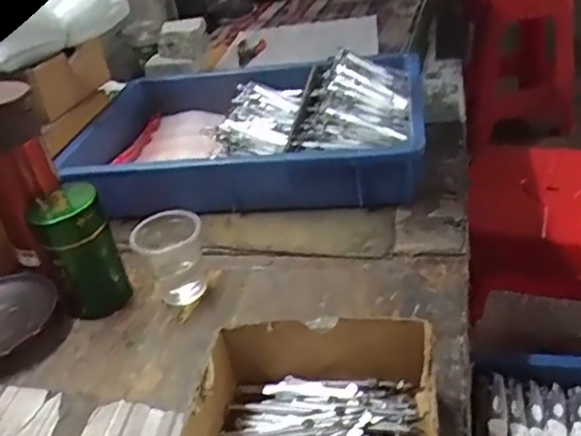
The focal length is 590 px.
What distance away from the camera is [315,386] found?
1.477 ft

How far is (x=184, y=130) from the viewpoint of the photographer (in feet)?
2.82

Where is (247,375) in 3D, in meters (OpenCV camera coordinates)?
(-0.034, 0.124, 0.466)

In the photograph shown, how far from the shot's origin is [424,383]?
1.242 feet

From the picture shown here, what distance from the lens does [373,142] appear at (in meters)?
0.62

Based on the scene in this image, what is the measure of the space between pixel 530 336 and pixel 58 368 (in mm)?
1113

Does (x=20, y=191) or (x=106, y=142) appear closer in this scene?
(x=20, y=191)

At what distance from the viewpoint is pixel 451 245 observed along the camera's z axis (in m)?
0.58

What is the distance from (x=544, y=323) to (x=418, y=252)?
867 mm

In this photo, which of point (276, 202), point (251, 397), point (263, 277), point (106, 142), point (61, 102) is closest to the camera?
point (251, 397)

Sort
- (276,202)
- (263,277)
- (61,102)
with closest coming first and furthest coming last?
(263,277), (276,202), (61,102)

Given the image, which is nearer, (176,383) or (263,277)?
(176,383)

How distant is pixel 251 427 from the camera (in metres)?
0.42

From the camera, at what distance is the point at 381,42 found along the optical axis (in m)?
1.10

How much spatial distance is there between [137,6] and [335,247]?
2.638ft

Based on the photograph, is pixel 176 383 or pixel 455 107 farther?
pixel 455 107

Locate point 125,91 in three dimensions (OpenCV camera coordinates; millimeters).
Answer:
(-240, -184, 858)

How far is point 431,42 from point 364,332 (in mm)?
763

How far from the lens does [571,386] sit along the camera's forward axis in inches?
21.71

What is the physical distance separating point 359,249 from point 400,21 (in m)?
0.72

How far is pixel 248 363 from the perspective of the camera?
0.46 m

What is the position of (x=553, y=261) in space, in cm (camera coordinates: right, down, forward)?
(38.5, 6.3, 86.0)

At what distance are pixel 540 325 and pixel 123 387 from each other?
1.07m
